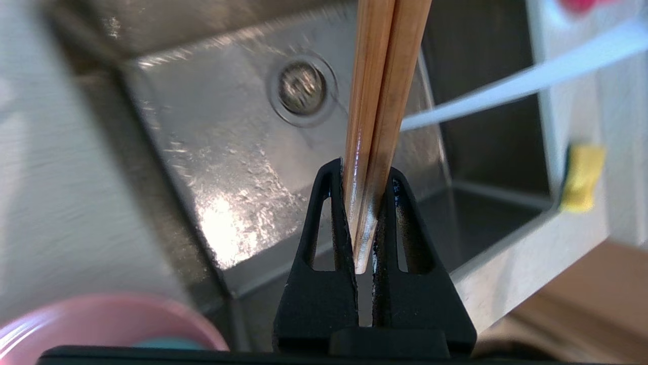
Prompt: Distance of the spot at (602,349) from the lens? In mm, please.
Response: Roughly 562 mm.

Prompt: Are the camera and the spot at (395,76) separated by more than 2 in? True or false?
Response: true

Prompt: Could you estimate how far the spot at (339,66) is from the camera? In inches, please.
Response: The spot at (339,66) sits about 21.7 in away.

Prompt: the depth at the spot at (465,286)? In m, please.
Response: About 0.420 m from the camera.

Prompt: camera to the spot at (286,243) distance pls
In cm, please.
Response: 55.1 cm or so.

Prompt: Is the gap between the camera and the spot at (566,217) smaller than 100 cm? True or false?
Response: true

